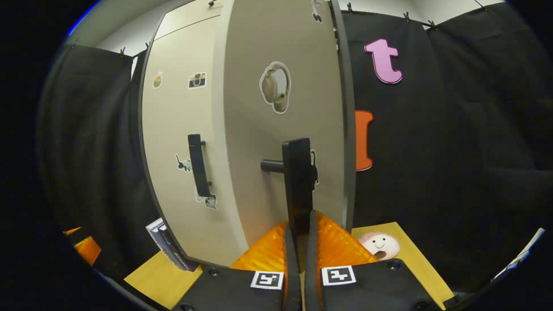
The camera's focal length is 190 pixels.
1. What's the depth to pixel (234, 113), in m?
0.108
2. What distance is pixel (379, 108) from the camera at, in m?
0.689
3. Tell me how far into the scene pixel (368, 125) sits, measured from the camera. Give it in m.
0.714
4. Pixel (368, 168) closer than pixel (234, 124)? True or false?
False
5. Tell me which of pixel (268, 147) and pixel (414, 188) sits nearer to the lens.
pixel (268, 147)
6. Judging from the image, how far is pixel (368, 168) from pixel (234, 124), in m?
0.783
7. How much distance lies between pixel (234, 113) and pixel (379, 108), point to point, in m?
0.784
